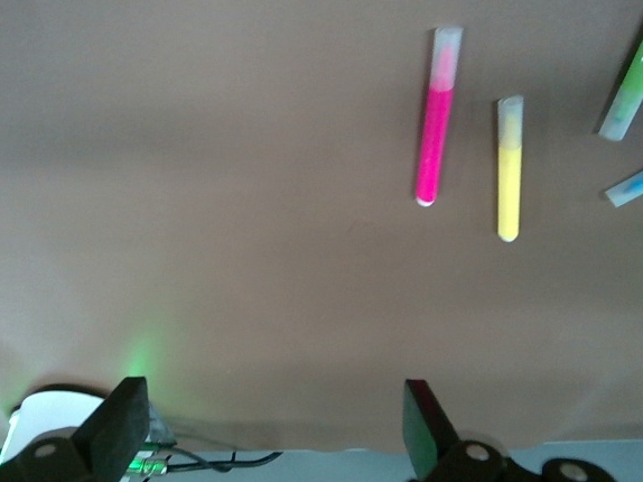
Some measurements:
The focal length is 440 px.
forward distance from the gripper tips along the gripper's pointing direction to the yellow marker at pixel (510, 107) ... 0.14 metres
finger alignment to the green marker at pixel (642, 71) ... right 0.22 metres; up 0.16 metres
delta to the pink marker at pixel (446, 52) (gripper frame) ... right 0.10 metres; up 0.17 metres; forward 0.12 metres
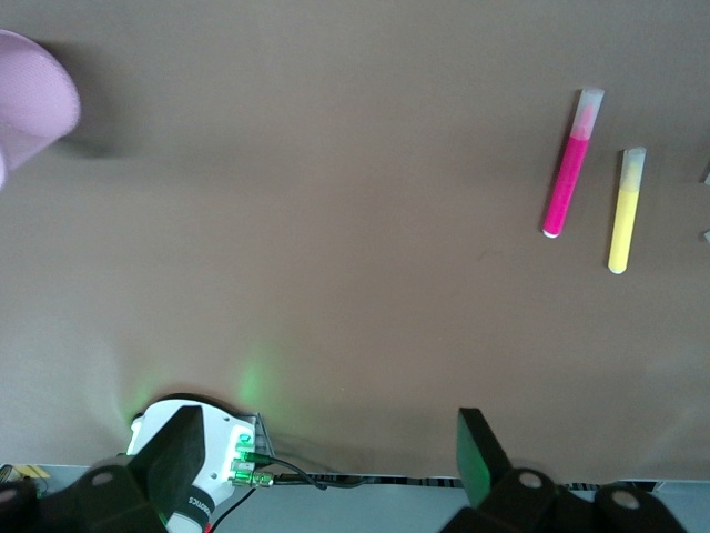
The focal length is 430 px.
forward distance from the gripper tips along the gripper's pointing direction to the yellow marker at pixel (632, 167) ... 0.20 metres
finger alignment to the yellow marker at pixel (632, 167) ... right 0.24 metres; up 0.13 metres
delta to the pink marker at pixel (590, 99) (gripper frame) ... right 0.18 metres; up 0.18 metres; forward 0.17 metres
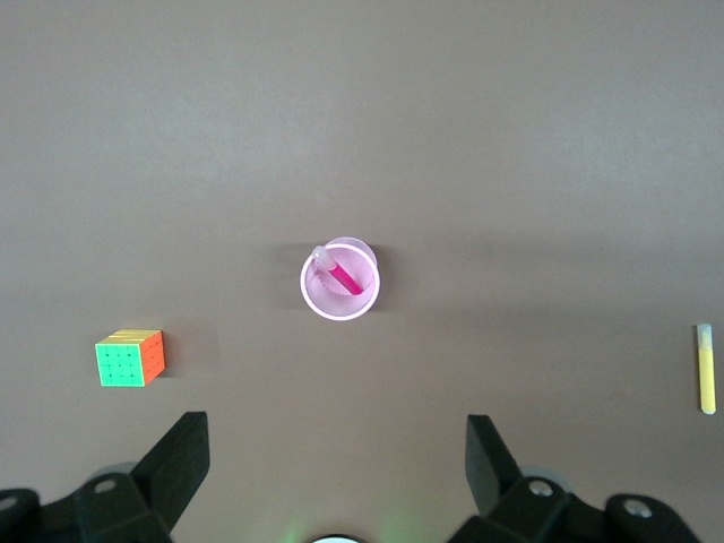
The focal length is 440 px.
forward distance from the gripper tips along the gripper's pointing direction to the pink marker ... 0.33 metres
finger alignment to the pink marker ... left 0.04 metres; up 0.05 metres
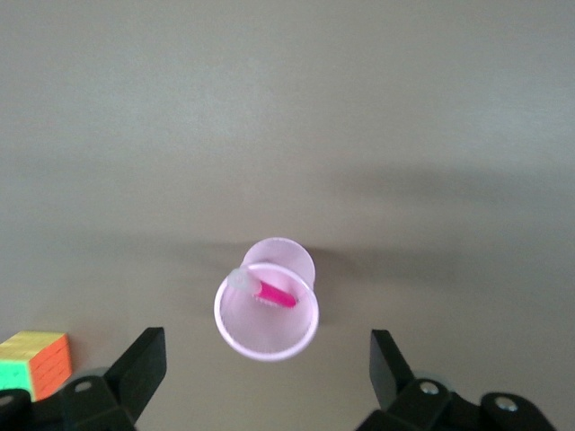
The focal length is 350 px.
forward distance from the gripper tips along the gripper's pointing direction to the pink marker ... 0.12 metres
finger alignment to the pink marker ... left 0.03 metres; up 0.00 metres
